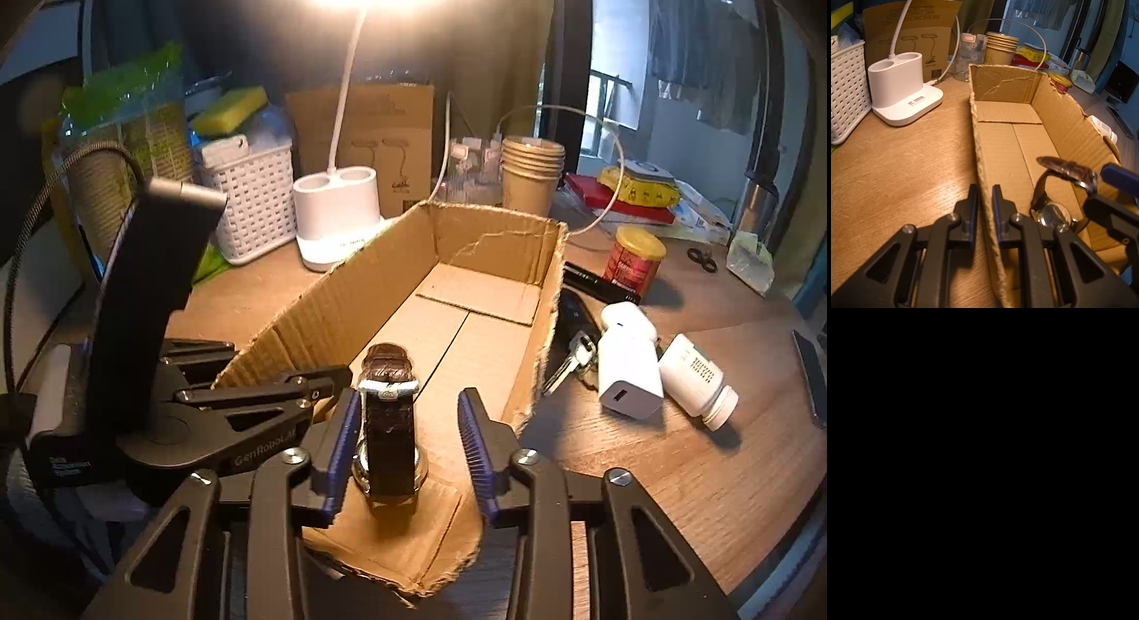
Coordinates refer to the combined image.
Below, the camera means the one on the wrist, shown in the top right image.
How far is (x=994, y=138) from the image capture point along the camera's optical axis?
181mm

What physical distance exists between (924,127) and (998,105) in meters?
0.121

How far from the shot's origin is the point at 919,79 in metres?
0.195

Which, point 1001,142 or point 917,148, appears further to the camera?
point 1001,142

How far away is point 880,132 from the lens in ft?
0.507

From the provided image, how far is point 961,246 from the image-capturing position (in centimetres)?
6.7

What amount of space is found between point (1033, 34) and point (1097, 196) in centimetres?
281.0

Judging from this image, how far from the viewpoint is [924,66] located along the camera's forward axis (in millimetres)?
220

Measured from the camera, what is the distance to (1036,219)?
11.7 cm

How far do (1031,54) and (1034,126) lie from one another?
0.342m

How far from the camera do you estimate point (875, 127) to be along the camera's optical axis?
0.158 metres

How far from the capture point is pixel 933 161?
0.479ft

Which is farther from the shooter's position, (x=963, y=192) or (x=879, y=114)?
(x=879, y=114)

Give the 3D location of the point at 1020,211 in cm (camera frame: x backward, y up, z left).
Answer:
(-12.6, -5.4, -3.3)

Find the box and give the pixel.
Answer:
[980,151]

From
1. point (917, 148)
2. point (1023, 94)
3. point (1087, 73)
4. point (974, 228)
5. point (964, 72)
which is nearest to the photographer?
point (974, 228)

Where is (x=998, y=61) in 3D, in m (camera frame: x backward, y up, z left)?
(-0.268, 0.199, -0.030)

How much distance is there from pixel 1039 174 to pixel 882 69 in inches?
9.30
